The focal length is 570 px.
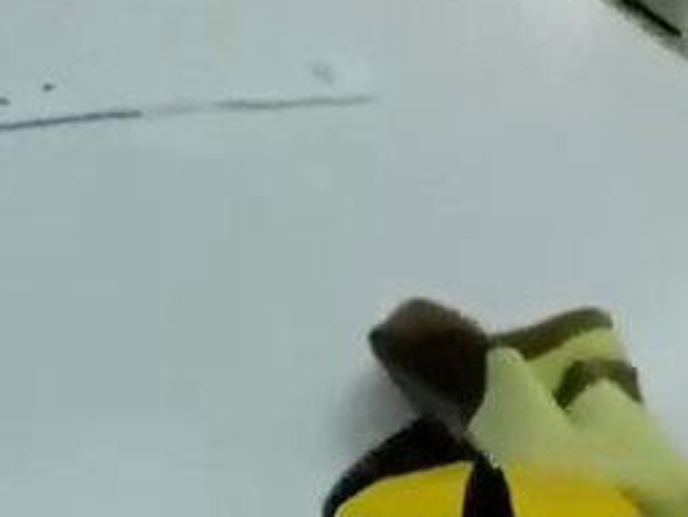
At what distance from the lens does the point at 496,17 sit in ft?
1.794

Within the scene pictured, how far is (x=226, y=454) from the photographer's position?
19.3 centimetres

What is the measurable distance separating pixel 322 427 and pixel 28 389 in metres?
0.119

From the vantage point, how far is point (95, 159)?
0.977 ft

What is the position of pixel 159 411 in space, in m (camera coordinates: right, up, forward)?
(-0.071, -0.056, 0.201)

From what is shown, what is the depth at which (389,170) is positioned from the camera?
324 mm

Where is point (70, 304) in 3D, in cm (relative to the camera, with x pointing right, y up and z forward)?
(-12.1, -2.1, 22.8)

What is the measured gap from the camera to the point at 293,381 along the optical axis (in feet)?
0.717

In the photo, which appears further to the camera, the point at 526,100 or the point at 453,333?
the point at 526,100

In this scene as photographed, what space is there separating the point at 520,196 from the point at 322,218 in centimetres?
12.2

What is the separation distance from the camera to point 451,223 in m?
0.298

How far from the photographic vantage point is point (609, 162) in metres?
0.371

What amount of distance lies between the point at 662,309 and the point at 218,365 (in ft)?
0.739

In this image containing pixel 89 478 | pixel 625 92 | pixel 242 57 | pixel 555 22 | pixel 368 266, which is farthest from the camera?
pixel 555 22

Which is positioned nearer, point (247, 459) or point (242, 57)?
point (247, 459)

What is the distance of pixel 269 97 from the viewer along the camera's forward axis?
36.2 cm

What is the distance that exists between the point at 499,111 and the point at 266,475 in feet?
1.023

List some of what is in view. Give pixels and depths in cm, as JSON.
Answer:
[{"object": "big white table", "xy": [6, 320], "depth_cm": 21.7}, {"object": "thin pale strip", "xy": [178, 108], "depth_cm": 34.2}, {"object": "crumpled garment", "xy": [547, 395], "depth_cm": 16.2}]
